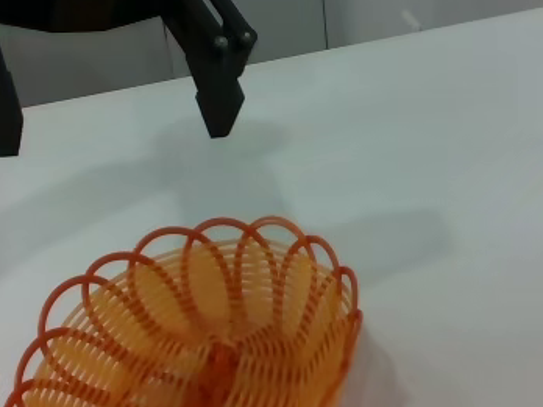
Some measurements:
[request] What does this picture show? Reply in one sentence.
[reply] It shows an orange woven basket with a looped rim on a white surface, with black gripper fingers above it.
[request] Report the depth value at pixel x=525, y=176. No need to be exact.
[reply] Maybe 58 centimetres.
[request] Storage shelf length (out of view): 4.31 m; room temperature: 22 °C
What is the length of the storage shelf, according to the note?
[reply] 4.31 m
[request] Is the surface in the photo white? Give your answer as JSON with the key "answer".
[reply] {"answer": "yes"}
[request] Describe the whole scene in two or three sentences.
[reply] A woven orange basket with a scalloped, looped edge sits on a plain white surface, partly cut off by the bottom of the frame. Black gripper parts reach in from the top and left, and soft shadows fall across the surface. Grey panels are visible behind the far edge of the surface.
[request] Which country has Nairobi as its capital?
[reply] Kenya
